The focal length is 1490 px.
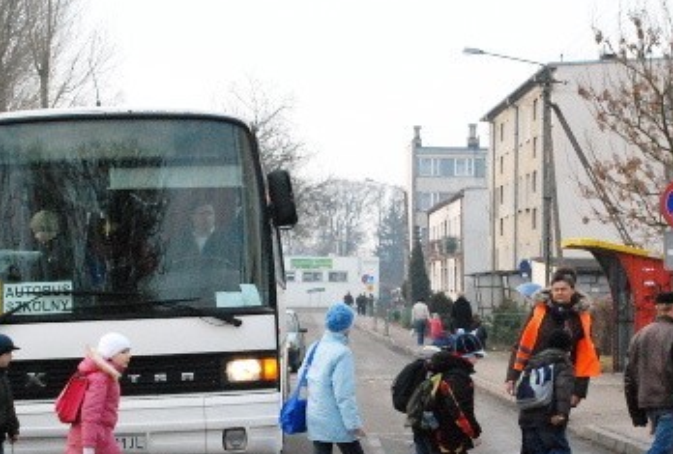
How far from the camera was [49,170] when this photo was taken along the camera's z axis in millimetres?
11744

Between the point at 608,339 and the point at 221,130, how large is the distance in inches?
1011

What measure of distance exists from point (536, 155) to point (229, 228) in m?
53.3

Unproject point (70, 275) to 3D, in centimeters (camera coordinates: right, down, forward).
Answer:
(-204, 37, 1149)

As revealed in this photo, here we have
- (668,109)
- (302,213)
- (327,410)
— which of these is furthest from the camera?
(302,213)

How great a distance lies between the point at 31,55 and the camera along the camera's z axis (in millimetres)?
34428

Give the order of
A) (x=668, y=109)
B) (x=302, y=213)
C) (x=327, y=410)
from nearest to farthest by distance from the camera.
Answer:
(x=327, y=410), (x=668, y=109), (x=302, y=213)

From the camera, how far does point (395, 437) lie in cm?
1879

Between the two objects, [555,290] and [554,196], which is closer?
[555,290]

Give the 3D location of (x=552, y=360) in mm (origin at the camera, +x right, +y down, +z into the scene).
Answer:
(1712, 1059, 11728)

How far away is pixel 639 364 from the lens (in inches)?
444

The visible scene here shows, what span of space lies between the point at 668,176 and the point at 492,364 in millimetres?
10883

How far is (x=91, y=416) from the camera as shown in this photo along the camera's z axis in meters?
10.2

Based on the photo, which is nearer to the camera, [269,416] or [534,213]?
[269,416]

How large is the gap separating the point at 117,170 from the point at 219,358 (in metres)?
1.73

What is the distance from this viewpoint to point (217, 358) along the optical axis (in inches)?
447

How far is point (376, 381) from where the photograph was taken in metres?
32.2

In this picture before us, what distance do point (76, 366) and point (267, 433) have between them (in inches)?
60.8

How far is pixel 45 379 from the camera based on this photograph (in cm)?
1129

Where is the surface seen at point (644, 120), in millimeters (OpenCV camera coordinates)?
(6489, -2238, 31206)

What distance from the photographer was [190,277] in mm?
11499

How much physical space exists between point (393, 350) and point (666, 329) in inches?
1541

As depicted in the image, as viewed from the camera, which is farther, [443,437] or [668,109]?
[668,109]
